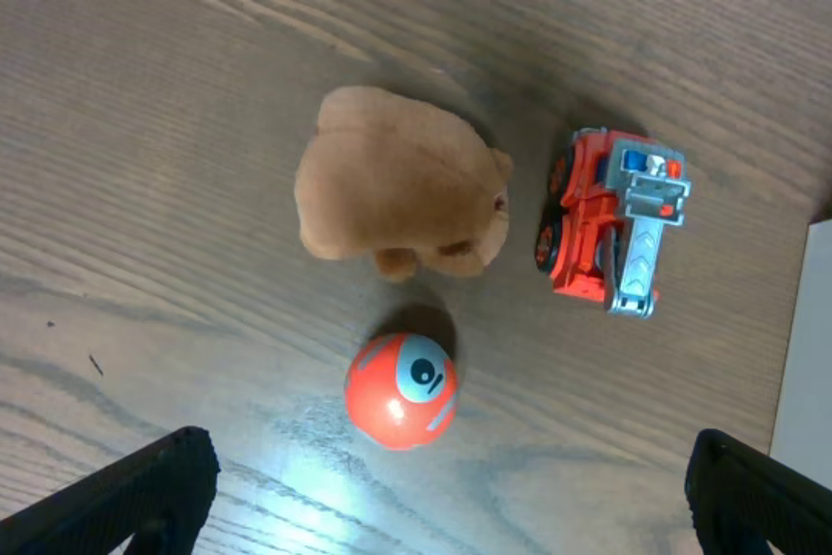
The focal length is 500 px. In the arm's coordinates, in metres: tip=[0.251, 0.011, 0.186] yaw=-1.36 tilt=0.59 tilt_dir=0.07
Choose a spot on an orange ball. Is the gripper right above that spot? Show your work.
Orange ball: pixel (402, 390)
Where the gripper would land: (413, 387)
Error right in the picture ~ -0.006 m
Error up in the picture ~ -0.002 m
Picture right, in the arm's axes = (cos(yaw), sin(yaw)) = (cos(-1.36), sin(-1.36)) = (0.209, -0.978)
Picture up, in the arm's axes = (-sin(yaw), cos(yaw)) = (0.978, 0.209)
Move = error right * picture right + error up * picture up = -0.006 * (0.209, -0.978) + (-0.002) * (0.978, 0.209) = (-0.003, 0.005) m
Goal = tip + move = (0.251, 0.011) + (-0.003, 0.005) = (0.248, 0.016) m
Length of the move = sqrt((-0.003)**2 + 0.005**2) = 0.006 m
Lined up (within 0.02 m)? 0.006 < 0.02, so yes
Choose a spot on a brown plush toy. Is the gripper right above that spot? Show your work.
Brown plush toy: pixel (395, 195)
Where the gripper would land: (413, 387)
Error right in the picture ~ -0.011 m
Error up in the picture ~ 0.083 m
Picture right, in the arm's axes = (cos(yaw), sin(yaw)) = (cos(-1.36), sin(-1.36)) = (0.209, -0.978)
Picture up, in the arm's axes = (-sin(yaw), cos(yaw)) = (0.978, 0.209)
Move = error right * picture right + error up * picture up = -0.011 * (0.209, -0.978) + 0.083 * (0.978, 0.209) = (0.079, 0.028) m
Goal = tip + move = (0.251, 0.011) + (0.079, 0.028) = (0.330, 0.039) m
Length of the move = sqrt(0.079**2 + 0.028**2) = 0.084 m
Lined up (within 0.02 m)? 0.084 >= 0.02, so no
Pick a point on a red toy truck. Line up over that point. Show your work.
Red toy truck: pixel (610, 216)
Where the gripper would land: (413, 387)
Error right in the picture ~ 0.093 m
Error up in the picture ~ 0.081 m
Picture right, in the arm's axes = (cos(yaw), sin(yaw)) = (cos(-1.36), sin(-1.36)) = (0.209, -0.978)
Picture up, in the arm's axes = (-sin(yaw), cos(yaw)) = (0.978, 0.209)
Move = error right * picture right + error up * picture up = 0.093 * (0.209, -0.978) + 0.081 * (0.978, 0.209) = (0.099, -0.074) m
Goal = tip + move = (0.251, 0.011) + (0.099, -0.074) = (0.350, -0.063) m
Length of the move = sqrt(0.099**2 + (-0.074)**2) = 0.124 m
Lined up to begin with (within 0.02 m)? 0.124 >= 0.02, so no
